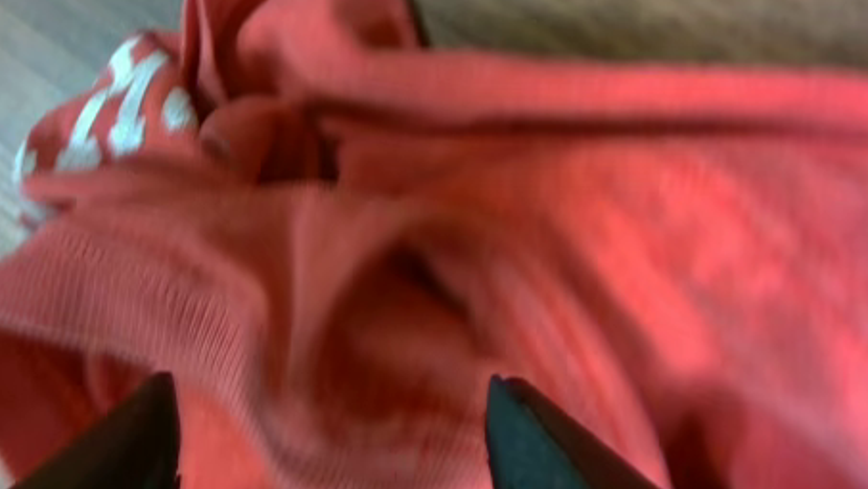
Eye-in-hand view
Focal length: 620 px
### Tell me how to nudge the arm so it's aiming right at the red cloth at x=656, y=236.
Move the gripper 6 centimetres right and 1 centimetre up.

### Please tell me the depth of the red cloth as seen from the camera.
That's 12 centimetres.

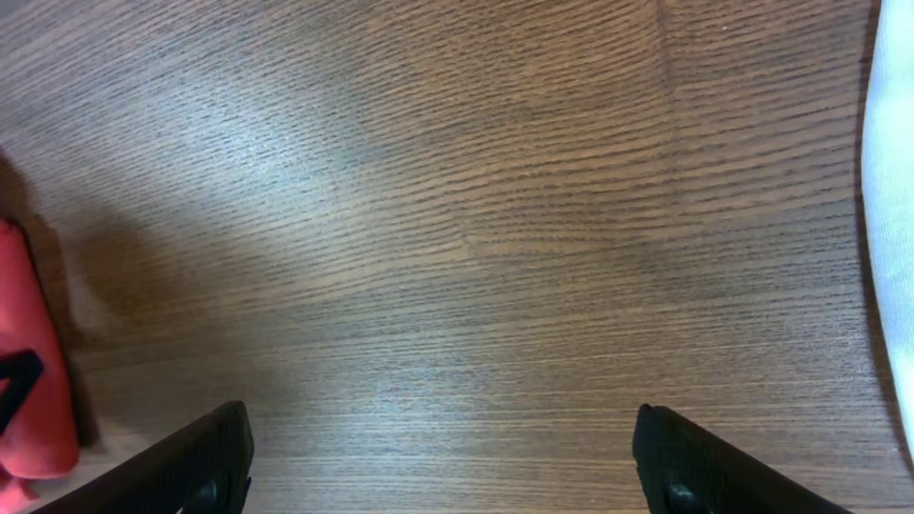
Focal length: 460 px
### Tell me how to nudge the arm so it's aiming right at the red cloth at x=39, y=447.
Move the gripper 23 centimetres left and 13 centimetres down.

### Please tell me the depth of the red cloth at x=39, y=447 as seen from the camera.
That's 26 centimetres.

